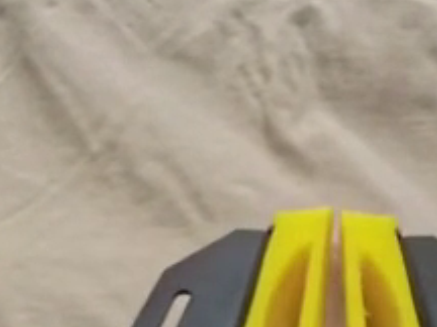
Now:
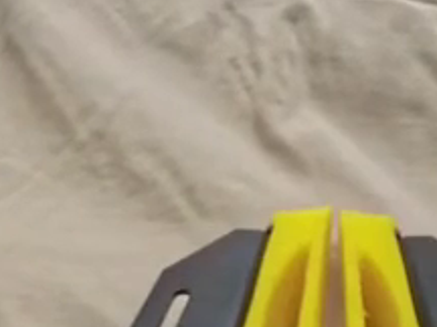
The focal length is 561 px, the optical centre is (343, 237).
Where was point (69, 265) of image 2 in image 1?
[85, 274]
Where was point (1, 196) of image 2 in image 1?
[17, 210]
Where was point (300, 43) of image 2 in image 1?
[308, 46]
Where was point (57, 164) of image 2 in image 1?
[73, 177]
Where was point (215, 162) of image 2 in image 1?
[225, 168]
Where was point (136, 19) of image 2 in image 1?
[146, 32]
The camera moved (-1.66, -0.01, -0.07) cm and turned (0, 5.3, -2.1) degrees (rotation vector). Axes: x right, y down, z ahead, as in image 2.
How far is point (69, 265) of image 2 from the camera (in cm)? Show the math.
Match in image 1: (85, 274)
Lens distortion: too large to triangulate
Depth ≈ 19.2 cm
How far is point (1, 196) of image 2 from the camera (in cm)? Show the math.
Match in image 1: (17, 210)
Lens distortion: too large to triangulate
Depth ≈ 19.7 cm
